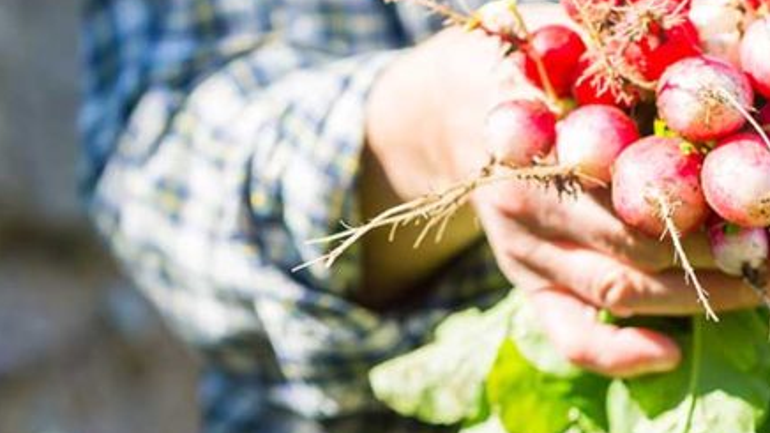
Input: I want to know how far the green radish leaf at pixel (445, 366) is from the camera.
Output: Maybe 105.9 centimeters.
